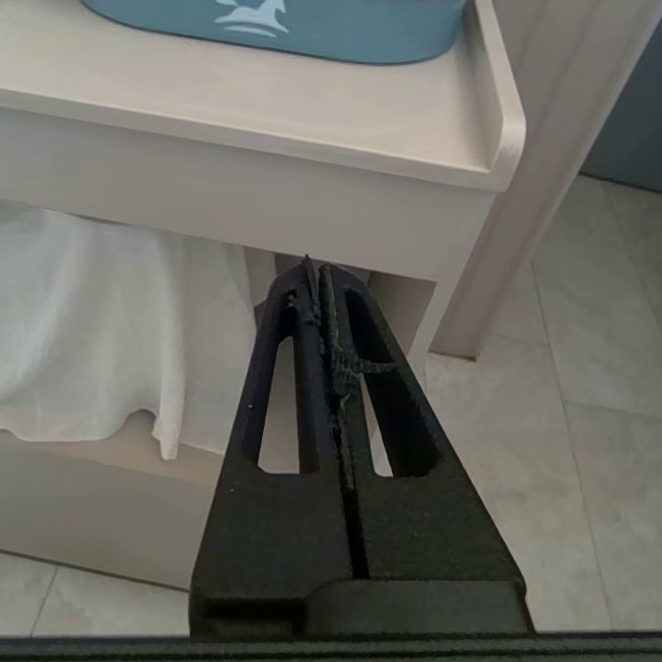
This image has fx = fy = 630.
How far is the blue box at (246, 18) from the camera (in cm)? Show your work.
Actual size ≈ 27.7 cm
Edges: (110, 18), (460, 18)
Apparent size = 460 - 110 = 350 px
Distance from the camera = focal length * actual size / apparent size = 630 * 27.7 / 350 = 49.9 cm
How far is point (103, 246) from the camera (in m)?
0.63
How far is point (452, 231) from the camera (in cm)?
44.8
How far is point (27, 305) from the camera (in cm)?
70.0
